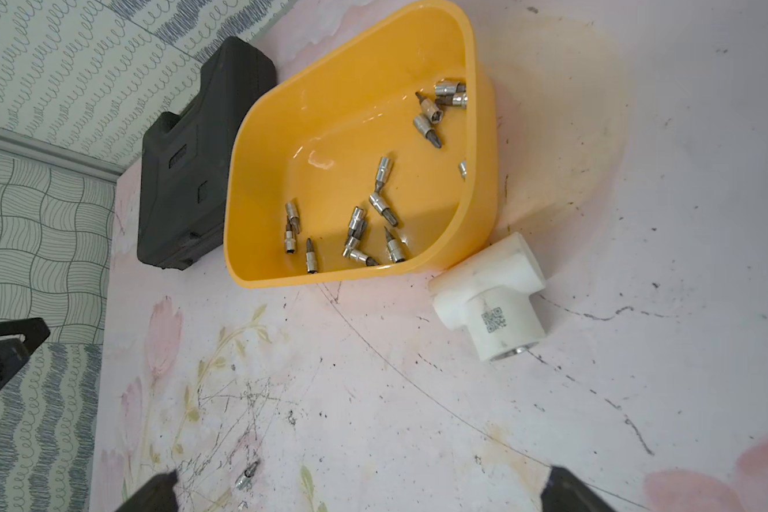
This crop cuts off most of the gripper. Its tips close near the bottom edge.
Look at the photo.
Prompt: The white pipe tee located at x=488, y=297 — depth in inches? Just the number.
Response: 8.5

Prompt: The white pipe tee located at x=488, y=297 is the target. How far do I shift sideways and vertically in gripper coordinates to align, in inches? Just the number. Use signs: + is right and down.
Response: (2.9, 0.9)

